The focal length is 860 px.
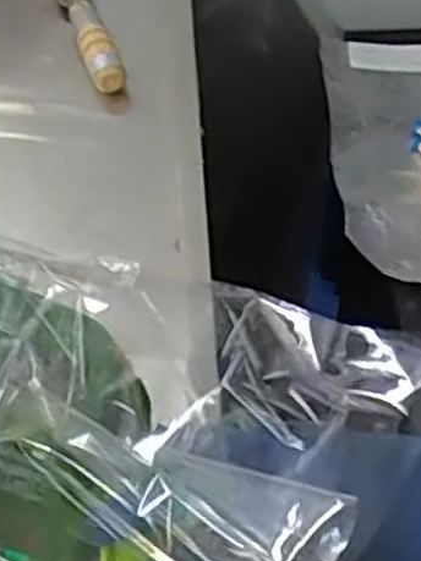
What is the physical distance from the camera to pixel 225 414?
347 mm

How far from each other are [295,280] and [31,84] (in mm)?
311

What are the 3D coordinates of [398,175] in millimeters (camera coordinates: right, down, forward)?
(197, -111, 898)

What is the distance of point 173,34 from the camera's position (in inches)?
25.65

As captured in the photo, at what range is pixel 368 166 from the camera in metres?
0.889

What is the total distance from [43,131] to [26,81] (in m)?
0.046

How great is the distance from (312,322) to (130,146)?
29.7 centimetres

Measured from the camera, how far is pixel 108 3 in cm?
68.9

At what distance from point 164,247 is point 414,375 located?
23.8 cm

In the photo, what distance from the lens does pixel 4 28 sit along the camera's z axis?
73.7 centimetres

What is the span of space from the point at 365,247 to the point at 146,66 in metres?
0.290

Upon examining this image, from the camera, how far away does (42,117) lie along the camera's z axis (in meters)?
0.770

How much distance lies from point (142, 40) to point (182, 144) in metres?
0.116

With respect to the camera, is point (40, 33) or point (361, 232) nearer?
point (40, 33)

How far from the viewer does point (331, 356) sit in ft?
1.231

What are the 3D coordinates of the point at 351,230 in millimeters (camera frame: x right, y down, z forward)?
(134, -48, 816)

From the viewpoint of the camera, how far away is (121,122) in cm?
65.2

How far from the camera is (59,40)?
0.740m

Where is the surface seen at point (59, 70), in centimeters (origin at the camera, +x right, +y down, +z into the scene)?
(-13.2, -18.5, 75.5)
